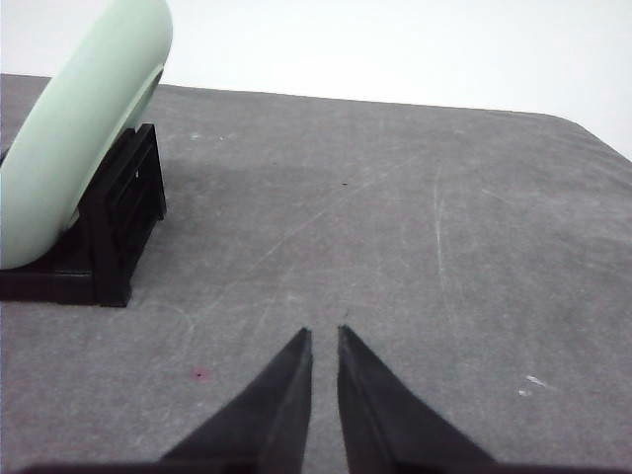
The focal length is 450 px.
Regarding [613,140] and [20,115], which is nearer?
[20,115]

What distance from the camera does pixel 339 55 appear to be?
0.66 metres

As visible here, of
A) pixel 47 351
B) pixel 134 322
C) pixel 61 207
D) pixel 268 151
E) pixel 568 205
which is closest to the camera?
pixel 61 207

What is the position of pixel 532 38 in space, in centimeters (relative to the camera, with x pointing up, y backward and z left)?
(28.5, -64.6, -29.9)

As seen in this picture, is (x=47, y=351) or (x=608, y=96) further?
(x=608, y=96)

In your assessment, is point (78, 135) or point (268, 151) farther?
point (268, 151)

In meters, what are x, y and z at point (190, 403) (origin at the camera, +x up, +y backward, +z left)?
(-0.087, -0.233, 0.070)

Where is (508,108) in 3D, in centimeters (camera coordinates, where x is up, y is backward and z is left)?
(19.9, -69.8, -28.5)

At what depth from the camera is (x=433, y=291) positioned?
0.32 m

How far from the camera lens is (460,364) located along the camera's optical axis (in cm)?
27.0

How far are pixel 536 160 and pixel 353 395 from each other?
53.7 cm

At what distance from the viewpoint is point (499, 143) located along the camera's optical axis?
0.59m

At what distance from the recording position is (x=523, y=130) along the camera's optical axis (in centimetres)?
64.1

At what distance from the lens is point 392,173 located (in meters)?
0.49

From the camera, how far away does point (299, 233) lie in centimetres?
37.2

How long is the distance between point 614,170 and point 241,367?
0.52 metres

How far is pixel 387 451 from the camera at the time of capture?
6.9 cm

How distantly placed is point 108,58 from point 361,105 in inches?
20.17

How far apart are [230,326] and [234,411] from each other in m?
0.21

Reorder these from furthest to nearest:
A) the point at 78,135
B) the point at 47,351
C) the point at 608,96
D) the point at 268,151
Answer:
1. the point at 608,96
2. the point at 268,151
3. the point at 47,351
4. the point at 78,135

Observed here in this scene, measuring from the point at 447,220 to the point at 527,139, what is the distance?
0.28 metres

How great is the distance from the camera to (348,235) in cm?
37.7

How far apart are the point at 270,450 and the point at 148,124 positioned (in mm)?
310
